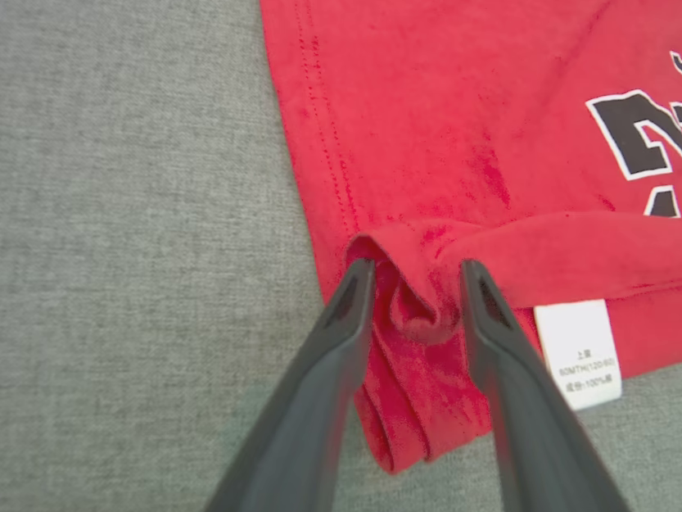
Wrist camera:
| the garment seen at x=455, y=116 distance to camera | 0.154 m |
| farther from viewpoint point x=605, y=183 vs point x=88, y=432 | point x=605, y=183 |
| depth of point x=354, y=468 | 0.117 m |
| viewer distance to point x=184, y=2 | 0.151 m |
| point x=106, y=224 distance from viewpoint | 0.124 m |
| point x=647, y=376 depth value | 0.137 m |
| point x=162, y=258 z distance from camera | 0.124 m |
